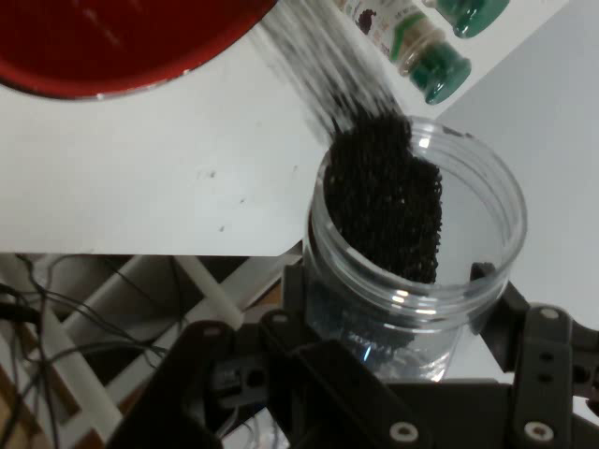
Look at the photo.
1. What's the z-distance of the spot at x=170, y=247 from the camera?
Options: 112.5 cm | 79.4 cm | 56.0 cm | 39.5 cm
56.0 cm
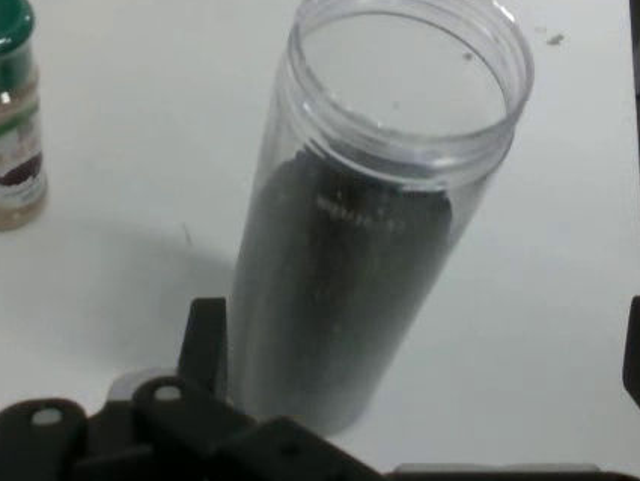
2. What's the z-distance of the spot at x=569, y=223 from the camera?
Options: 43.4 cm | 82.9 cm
43.4 cm
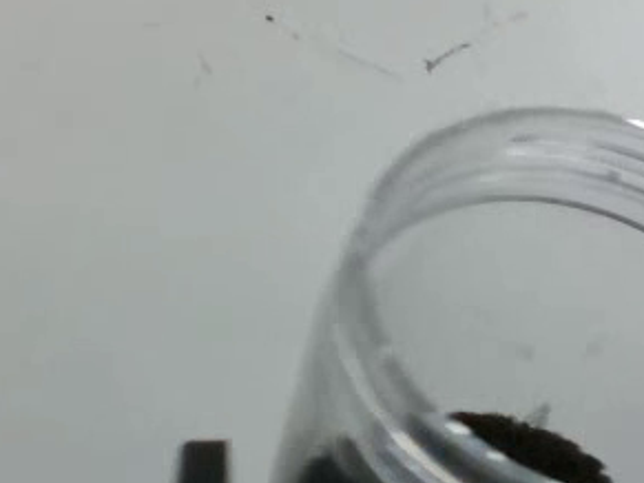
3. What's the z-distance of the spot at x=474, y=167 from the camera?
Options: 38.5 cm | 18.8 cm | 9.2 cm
18.8 cm
